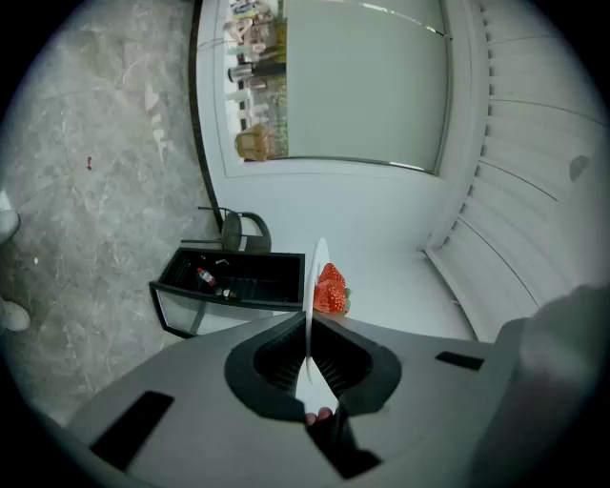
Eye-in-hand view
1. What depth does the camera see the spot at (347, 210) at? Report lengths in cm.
144.0 centimetres
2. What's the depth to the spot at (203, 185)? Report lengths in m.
1.236 metres
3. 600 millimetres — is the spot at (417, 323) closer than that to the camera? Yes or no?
No
